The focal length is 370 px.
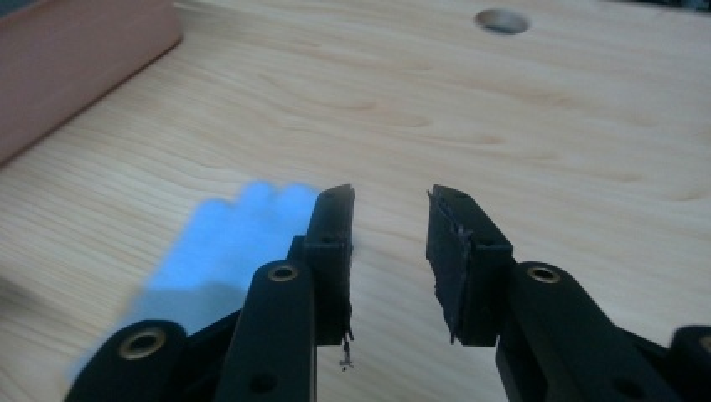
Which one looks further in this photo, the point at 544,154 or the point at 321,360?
the point at 544,154

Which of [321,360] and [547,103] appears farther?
[547,103]

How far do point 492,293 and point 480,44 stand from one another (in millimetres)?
300

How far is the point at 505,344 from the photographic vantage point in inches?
2.77

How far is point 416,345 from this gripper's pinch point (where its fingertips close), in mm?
81

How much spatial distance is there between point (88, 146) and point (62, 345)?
13.7 cm

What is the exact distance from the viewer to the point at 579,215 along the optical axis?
20.7 centimetres

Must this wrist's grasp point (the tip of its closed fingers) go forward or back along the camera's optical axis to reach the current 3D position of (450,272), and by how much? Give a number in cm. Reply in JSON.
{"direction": "back", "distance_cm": 2.9}

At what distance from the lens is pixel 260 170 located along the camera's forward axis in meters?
0.229

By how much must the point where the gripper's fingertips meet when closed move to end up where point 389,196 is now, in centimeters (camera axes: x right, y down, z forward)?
(1.2, -0.9, 10.4)

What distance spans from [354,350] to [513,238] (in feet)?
0.342

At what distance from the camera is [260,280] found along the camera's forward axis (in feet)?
0.221

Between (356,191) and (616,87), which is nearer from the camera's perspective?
(356,191)

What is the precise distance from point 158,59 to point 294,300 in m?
0.320

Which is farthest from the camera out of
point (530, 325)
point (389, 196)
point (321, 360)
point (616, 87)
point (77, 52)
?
point (616, 87)

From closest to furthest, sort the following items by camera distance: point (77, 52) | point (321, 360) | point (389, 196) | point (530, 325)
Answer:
point (530, 325)
point (321, 360)
point (389, 196)
point (77, 52)

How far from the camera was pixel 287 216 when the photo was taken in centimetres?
19.7

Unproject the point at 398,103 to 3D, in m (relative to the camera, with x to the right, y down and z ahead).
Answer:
(0.032, -0.072, 0.269)

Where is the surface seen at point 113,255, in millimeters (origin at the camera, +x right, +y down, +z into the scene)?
(-129, 29, 194)

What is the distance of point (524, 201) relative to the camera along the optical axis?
213 millimetres

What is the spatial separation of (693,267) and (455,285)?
0.187m

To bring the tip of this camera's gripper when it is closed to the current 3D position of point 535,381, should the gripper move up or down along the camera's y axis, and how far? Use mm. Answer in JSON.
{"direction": "down", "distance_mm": 23}

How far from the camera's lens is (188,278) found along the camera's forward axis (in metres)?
0.174

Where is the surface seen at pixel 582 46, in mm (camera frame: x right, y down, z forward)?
(199, -135, 316)

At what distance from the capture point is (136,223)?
206 mm

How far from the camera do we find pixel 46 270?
0.619 feet

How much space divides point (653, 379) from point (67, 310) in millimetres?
222
